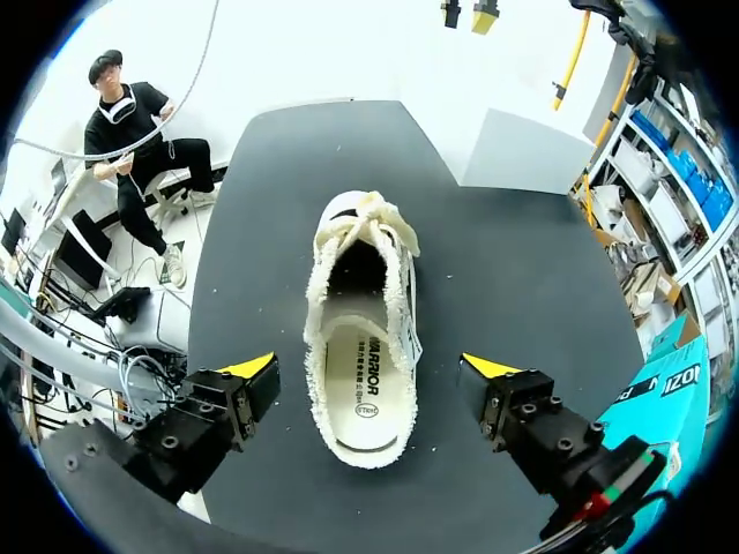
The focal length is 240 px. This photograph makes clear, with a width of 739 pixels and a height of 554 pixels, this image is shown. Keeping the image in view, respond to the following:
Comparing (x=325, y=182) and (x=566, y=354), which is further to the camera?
(x=325, y=182)

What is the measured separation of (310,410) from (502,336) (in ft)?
0.683

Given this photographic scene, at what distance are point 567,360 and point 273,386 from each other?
0.313 m

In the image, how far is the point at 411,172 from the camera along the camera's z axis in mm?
354

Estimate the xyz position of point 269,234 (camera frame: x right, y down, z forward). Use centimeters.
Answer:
(-12.4, -4.9, 28.1)

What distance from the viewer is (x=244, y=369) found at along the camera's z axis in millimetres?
90

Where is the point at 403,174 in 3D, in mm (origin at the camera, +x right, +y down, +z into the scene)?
(51, -152, 349)

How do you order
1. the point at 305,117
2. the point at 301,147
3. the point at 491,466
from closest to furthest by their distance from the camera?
the point at 491,466, the point at 301,147, the point at 305,117

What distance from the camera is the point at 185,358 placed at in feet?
2.412

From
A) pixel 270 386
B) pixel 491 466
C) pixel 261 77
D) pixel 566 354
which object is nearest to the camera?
pixel 270 386

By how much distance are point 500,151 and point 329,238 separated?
0.291 m

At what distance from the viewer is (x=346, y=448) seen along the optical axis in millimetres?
144

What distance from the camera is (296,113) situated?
46.8 cm

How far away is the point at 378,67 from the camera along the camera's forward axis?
1037 mm

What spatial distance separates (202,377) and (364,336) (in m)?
0.143

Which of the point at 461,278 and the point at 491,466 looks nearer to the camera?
the point at 491,466

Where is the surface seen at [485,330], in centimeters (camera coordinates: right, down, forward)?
(12.2, 6.0, 23.2)

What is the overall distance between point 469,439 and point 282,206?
0.350 metres

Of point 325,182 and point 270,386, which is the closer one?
point 270,386

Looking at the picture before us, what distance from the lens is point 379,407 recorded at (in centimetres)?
17.0

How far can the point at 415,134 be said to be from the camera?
42.2cm

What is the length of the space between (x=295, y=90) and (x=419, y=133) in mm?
1148

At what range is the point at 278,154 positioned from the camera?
1.223 ft
